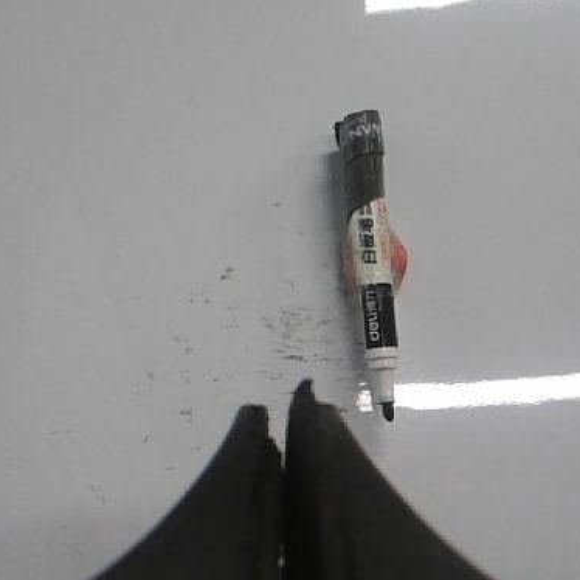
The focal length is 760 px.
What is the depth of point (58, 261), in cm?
35.7
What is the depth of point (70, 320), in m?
0.351
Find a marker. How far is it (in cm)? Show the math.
Position in the image: (374, 250)
Edge pixels: (364, 110), (387, 420)
Size in the image = sqrt((387 - 364)^2 + (420 - 110)^2) = 311 px
True size: about 13.6 cm
Distance = focal length * true size / size in the image = 760 * 13.6 / 311 = 33.2 cm
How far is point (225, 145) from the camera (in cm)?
36.7
